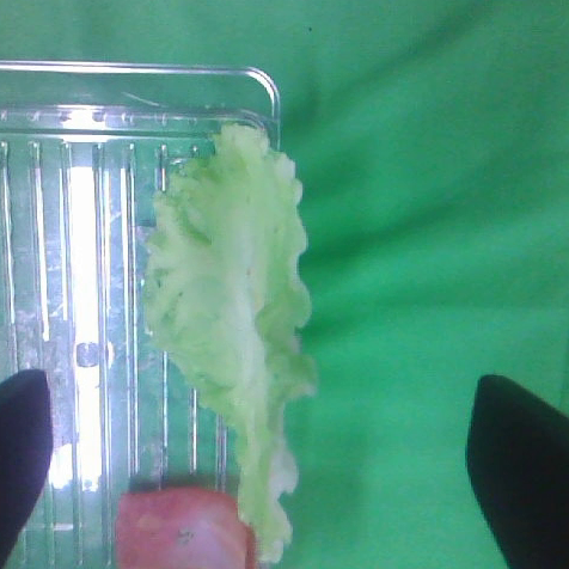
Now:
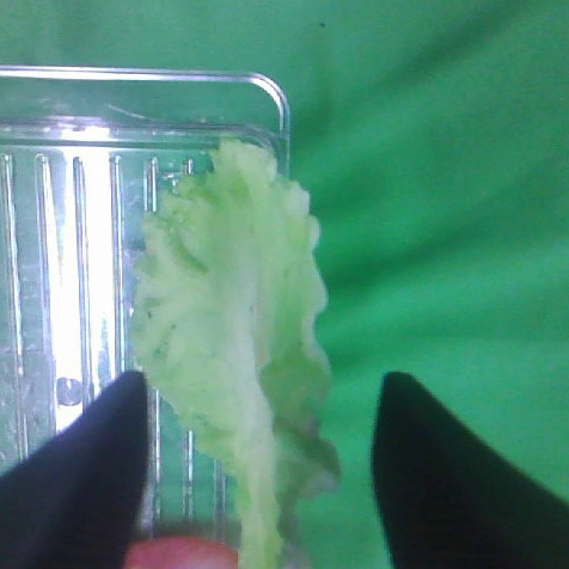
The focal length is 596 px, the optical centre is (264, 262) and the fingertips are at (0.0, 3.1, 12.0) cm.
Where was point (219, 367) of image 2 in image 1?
[220, 328]
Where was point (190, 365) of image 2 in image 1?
[195, 328]
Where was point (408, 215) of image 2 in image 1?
[386, 195]
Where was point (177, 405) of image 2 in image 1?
[183, 366]
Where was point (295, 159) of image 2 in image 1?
[287, 144]
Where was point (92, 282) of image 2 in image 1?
[108, 256]
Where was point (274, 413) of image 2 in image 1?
[266, 350]
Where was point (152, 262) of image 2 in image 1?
[162, 236]
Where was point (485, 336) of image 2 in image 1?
[457, 303]
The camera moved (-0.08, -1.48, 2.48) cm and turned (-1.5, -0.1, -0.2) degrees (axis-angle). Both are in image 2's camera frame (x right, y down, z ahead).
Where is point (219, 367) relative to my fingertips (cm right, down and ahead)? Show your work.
Match in image 1: (220, 328)
Lens distortion: small
With the camera's turn undone = (220, 328) rotated by (1.5, 0.1, 0.2) degrees = (221, 312)
Parallax in y = 312 - 367 = -55 px
Pixels from centre = 312 - 262 = 50 px
Depth = (focal length * move down - pixels from centre * move ahead) / parallax = (596 * (-1.48) - 50 * 2.48) / (-55) = (-882.08 - 124) / (-55) = -1006.08 / (-55) = 18.3 cm
Right of the camera = (x - centre x) * depth / focal length = (219 - 264) * 18.3 / 596 = -1.4 cm
Down from the camera = (y - centre y) * depth / focal length = (367 - 262) * 18.3 / 596 = 3.2 cm
From the fingertips = (right, down, depth) - fingertips = (-1.4, 3.2, 18.3) - (0.0, 3.1, 12.0) = (-1.4, 0.1, 6.3) cm
Between the fingers? no
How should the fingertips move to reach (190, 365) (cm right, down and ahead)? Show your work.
Match in image 1: (195, 328)
Lens distortion: small
With the camera's turn undone = (195, 328) rotated by (1.5, 0.1, 0.2) degrees = (196, 312)
Parallax in y = 312 - 365 = -53 px
Pixels from centre = 312 - 262 = 50 px
Depth = (focal length * move down - pixels from centre * move ahead) / parallax = (596 * (-1.48) - 50 * 2.48) / (-53) = (-882.08 - 124) / (-53) = -1006.08 / (-53) = 19.0 cm
Right of the camera = (x - centre x) * depth / focal length = (190 - 264) * 19.0 / 596 = -2.4 cm
Down from the camera = (y - centre y) * depth / focal length = (365 - 262) * 19.0 / 596 = 3.3 cm
From the fingertips = (right, down, depth) - fingertips = (-2.4, 3.3, 19.0) - (0.0, 3.1, 12.0) = (-2.4, 0.2, 7.0) cm
Between the fingers? no
